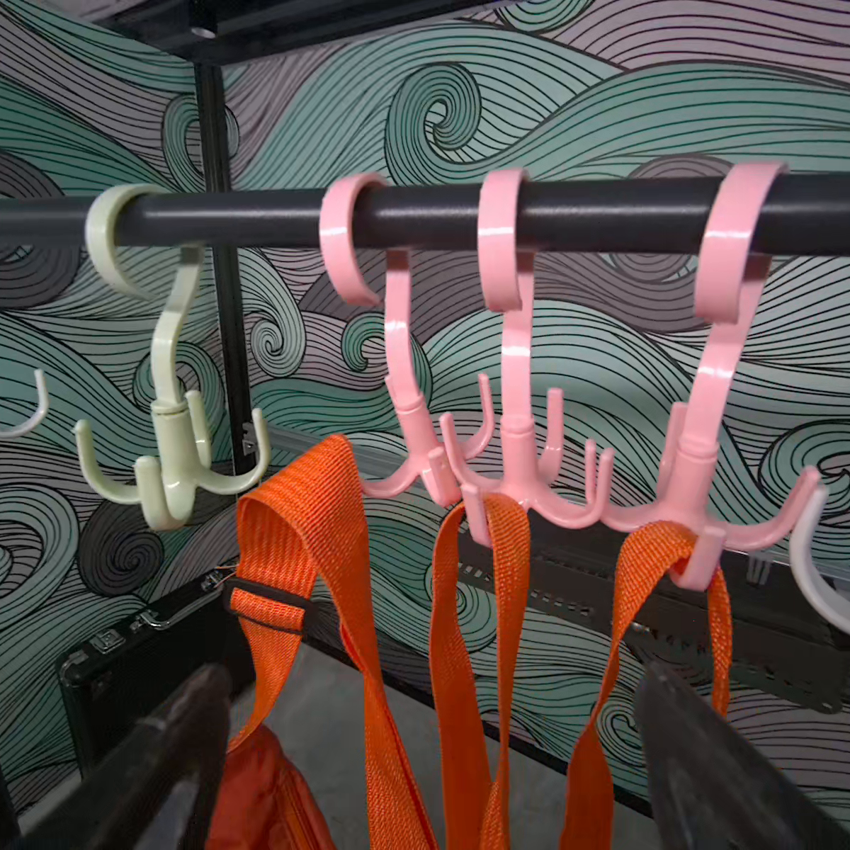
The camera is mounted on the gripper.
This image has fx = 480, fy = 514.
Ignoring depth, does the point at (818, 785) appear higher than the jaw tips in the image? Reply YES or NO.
NO
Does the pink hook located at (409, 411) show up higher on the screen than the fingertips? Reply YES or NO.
YES
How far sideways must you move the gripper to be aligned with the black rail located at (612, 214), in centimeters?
5.0 centimeters right
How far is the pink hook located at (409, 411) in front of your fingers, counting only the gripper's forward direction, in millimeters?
103 millimeters
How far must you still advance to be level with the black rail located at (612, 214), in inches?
3.0 inches
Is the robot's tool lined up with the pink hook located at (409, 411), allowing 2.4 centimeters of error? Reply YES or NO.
YES
